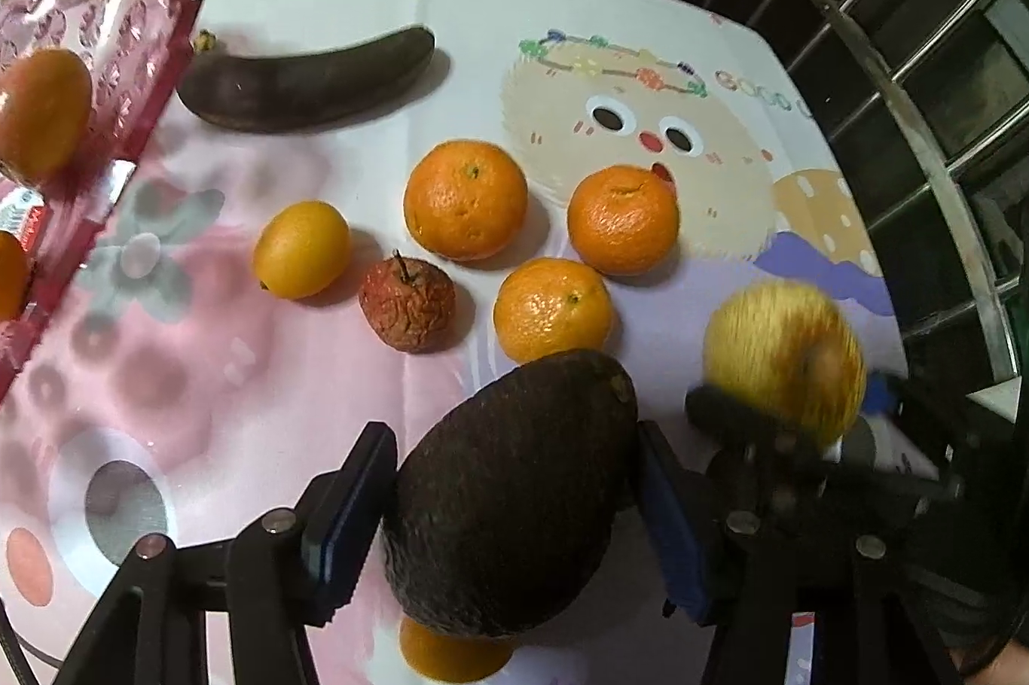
> Moving sideways at a steady speed, the blackened banana at pixel [308, 83] would exit the picture slowest by heading which way, right or left?
Right.
> Rotate this image 180 degrees: would the wrinkled red fruit at pixel [407, 302] then appear lower than the blackened banana at pixel [308, 83]?
No.
> Would pulling the small yellow citrus at pixel [302, 250] to the right bring it closer to the centre of the photo?
Yes.
